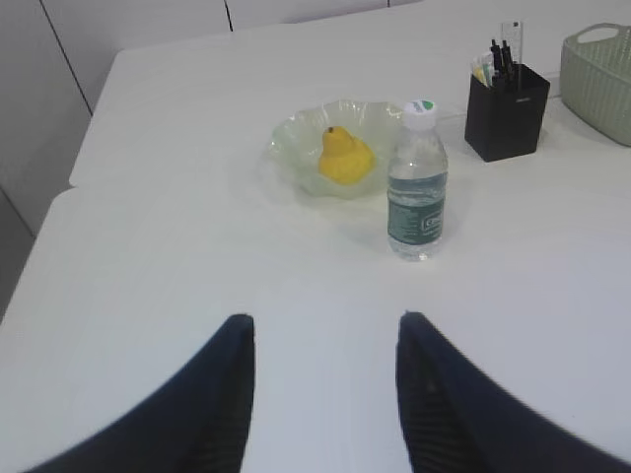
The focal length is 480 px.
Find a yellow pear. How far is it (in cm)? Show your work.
Pixel: (347, 160)
Endpoints: (323, 143), (366, 174)
Apparent size = √((366 − 323)² + (174 − 143)²) = 53 px
Real size ≈ 6.9 cm
Distance = focal length × real size / apparent size = 480 × 6.9 / 53 = 62.5 cm
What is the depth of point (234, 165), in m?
0.739
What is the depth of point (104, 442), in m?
0.068
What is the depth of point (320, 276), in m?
0.538
